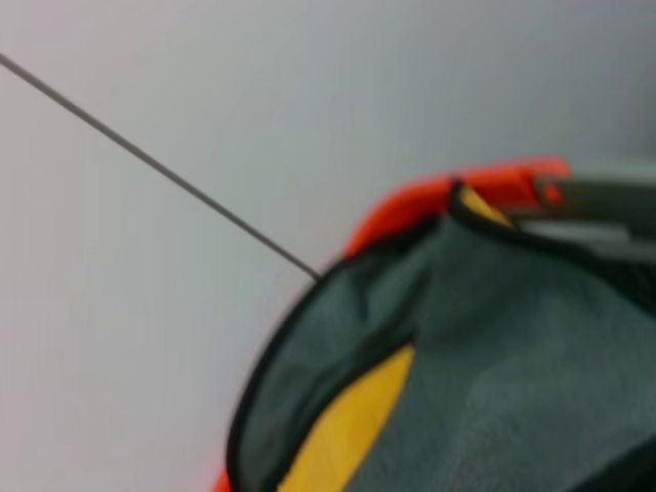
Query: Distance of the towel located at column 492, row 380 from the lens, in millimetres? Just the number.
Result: 288
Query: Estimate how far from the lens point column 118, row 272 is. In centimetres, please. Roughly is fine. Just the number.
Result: 34
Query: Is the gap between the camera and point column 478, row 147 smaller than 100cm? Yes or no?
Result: yes
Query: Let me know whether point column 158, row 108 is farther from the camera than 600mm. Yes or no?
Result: no
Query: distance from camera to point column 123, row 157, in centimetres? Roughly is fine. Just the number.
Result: 34
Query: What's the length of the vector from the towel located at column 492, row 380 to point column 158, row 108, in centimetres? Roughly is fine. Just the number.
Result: 23
